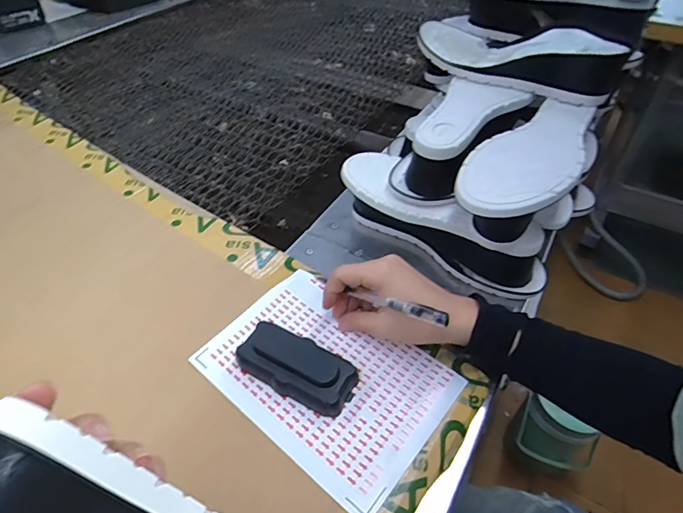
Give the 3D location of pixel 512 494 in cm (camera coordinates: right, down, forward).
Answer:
(20.6, 28.6, 52.5)

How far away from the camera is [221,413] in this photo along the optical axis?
37.1 centimetres

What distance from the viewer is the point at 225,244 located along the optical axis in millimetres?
515

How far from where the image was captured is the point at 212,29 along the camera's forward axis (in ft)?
3.49

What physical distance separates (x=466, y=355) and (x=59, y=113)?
794mm

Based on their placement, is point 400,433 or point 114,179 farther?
point 114,179

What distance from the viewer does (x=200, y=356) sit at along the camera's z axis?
40.7cm

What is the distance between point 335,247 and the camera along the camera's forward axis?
1.709ft

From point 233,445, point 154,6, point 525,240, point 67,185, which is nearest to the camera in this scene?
point 233,445

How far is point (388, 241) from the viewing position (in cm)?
54.4

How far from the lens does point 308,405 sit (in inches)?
14.62

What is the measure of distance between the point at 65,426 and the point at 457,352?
31.6 centimetres

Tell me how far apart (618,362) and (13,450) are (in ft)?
1.37

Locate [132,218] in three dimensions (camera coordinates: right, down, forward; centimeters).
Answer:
(-26.7, -4.8, 55.7)

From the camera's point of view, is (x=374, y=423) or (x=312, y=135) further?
(x=312, y=135)

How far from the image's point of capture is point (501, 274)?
1.562 ft

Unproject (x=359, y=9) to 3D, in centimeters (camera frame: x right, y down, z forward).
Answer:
(4.8, -64.9, 114.8)

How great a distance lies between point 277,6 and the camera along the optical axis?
1184 millimetres

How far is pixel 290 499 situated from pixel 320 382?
88mm

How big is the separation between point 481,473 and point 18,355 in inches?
40.97

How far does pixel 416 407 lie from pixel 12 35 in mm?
1216

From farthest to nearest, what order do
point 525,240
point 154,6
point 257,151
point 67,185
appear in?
point 154,6, point 257,151, point 67,185, point 525,240

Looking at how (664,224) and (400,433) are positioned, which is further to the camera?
(664,224)
